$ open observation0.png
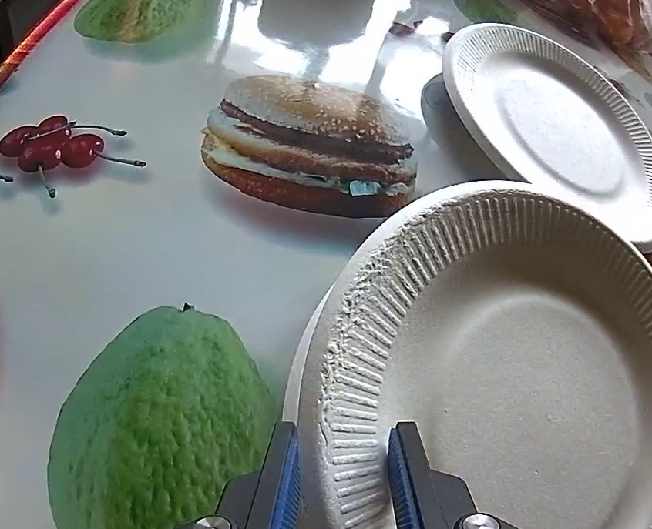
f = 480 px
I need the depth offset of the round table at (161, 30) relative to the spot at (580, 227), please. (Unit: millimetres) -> 57 mm
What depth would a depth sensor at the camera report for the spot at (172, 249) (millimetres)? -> 161 mm
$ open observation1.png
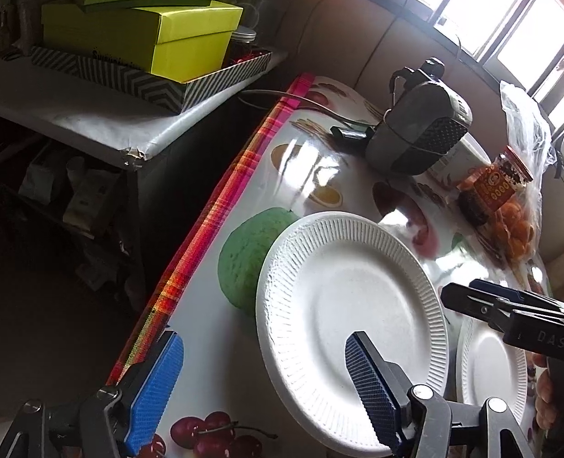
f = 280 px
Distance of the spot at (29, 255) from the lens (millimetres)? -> 608 mm
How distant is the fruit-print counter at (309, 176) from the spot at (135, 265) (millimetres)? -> 322 mm
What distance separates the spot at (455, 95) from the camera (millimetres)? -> 235 mm
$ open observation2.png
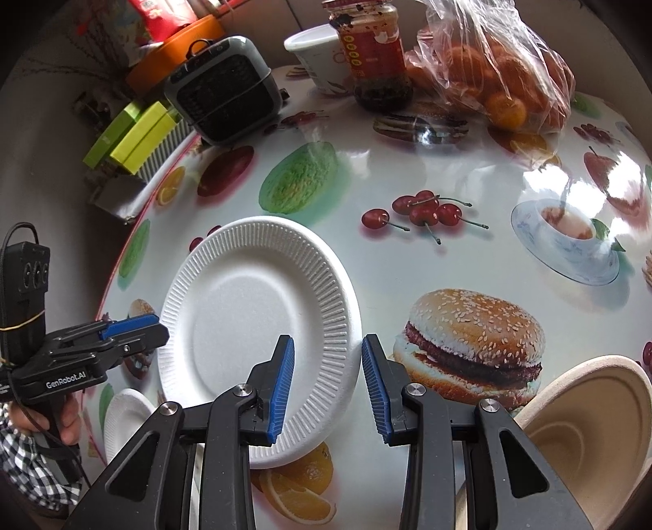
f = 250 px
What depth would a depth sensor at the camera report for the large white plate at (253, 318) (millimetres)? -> 165 mm
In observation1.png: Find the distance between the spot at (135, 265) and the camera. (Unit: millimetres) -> 411 mm
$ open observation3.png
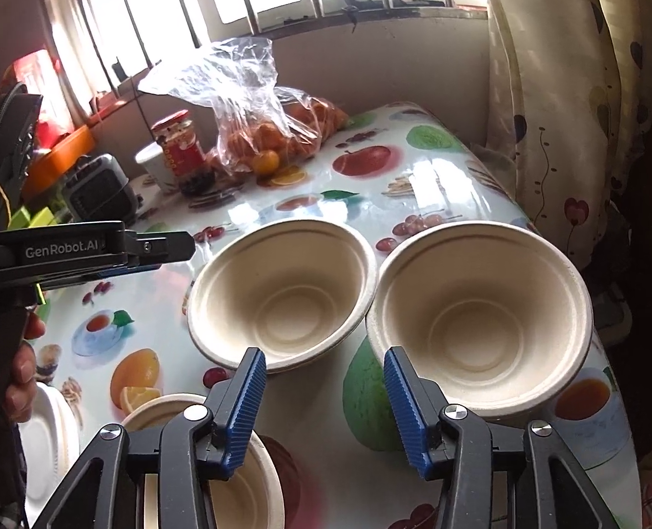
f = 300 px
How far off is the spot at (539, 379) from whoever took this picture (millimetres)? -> 115 mm
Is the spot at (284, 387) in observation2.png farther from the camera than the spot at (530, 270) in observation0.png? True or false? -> false
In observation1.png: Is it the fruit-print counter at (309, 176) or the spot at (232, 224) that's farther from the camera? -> the fruit-print counter at (309, 176)
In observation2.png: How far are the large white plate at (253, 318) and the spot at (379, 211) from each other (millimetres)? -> 116 mm
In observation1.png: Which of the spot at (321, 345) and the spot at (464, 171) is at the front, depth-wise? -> the spot at (321, 345)
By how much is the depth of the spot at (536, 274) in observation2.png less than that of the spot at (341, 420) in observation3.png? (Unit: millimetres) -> 50 mm
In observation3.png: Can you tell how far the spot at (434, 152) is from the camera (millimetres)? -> 355 mm
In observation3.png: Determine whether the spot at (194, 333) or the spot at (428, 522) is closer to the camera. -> the spot at (428, 522)
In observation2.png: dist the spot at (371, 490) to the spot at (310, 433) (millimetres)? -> 54 mm
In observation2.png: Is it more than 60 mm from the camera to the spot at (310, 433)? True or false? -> true
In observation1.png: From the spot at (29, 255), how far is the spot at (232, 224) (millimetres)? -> 855 mm
